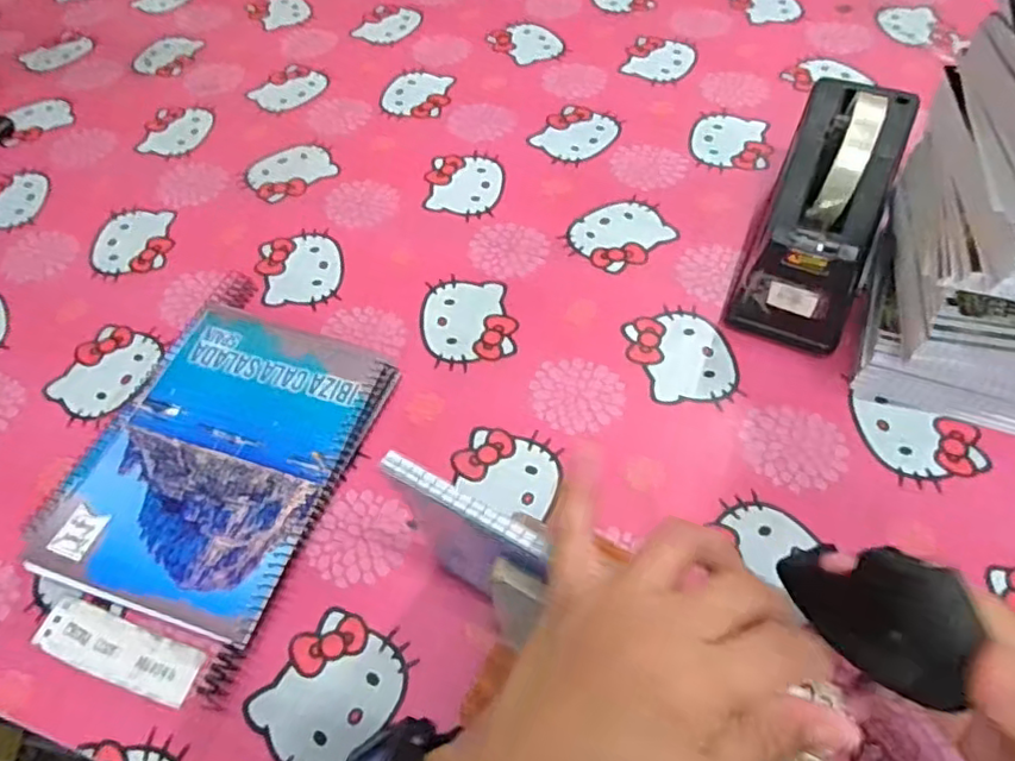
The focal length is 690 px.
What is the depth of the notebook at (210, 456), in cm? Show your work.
Endpoints: (284, 329), (124, 608)
True span ≈ 21.1 cm
Apparent span = sqrt((284 - 124)^2 + (608 - 329)^2) = 322 px
Depth = focal length * true span / apparent span = 690 * 21.1 / 322 = 45.2 cm
